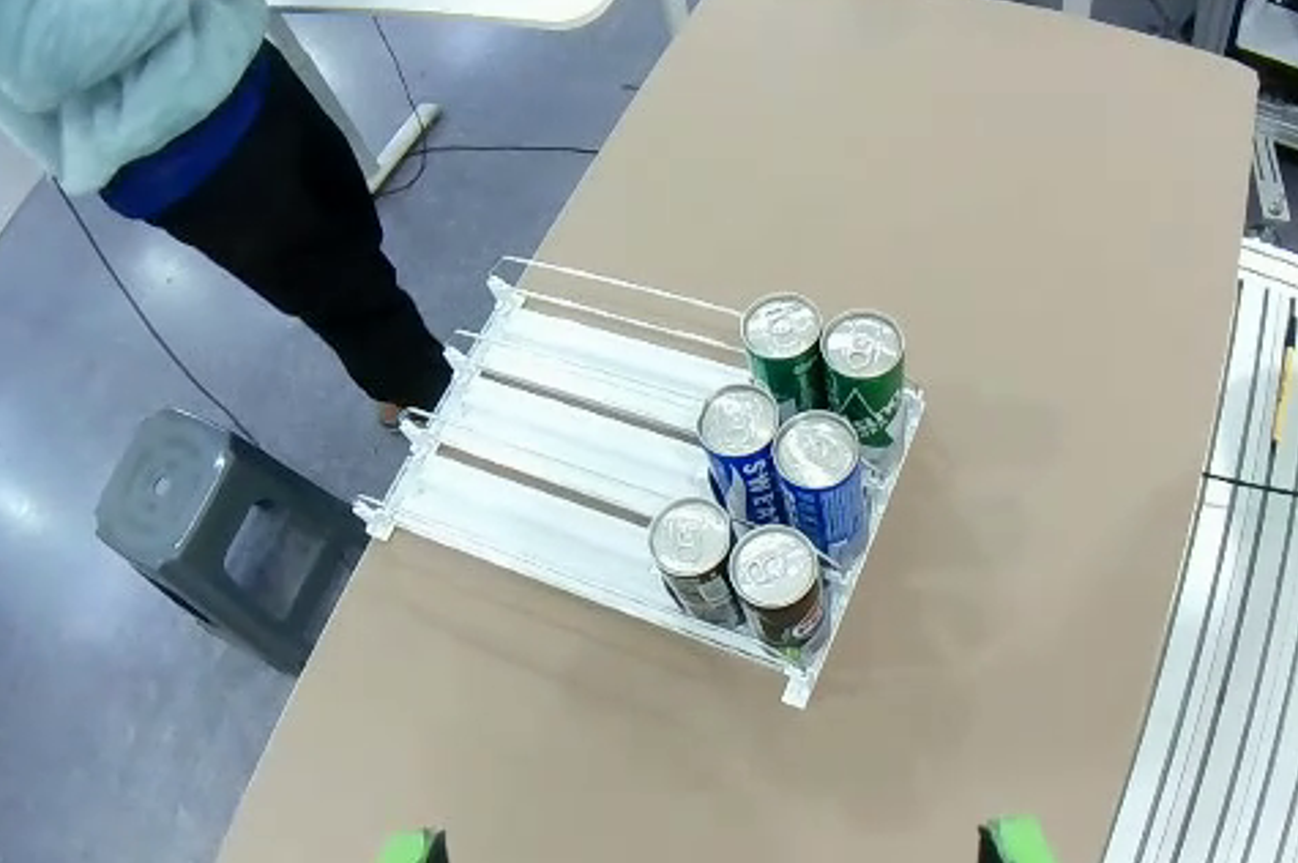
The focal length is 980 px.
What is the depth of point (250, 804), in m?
0.696
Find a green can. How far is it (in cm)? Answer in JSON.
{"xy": [862, 340], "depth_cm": 59.8}
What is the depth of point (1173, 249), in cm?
75.2
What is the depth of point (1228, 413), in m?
0.837
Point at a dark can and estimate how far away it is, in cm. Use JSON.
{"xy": [692, 531], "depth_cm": 58.6}
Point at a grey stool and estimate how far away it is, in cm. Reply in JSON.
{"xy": [187, 487], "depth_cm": 142.7}
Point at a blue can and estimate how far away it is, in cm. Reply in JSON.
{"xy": [818, 473], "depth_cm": 56.8}
